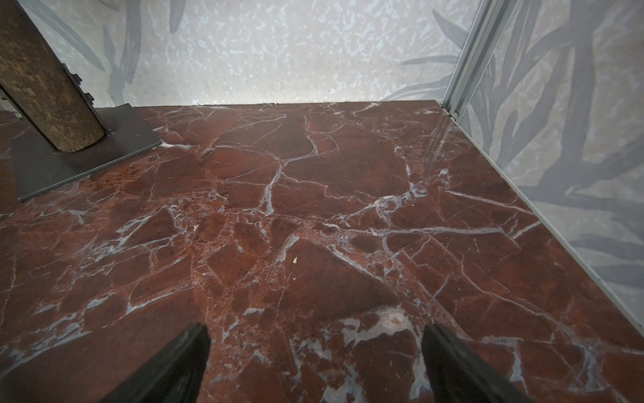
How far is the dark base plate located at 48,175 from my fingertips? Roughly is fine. Something like 36 centimeters.
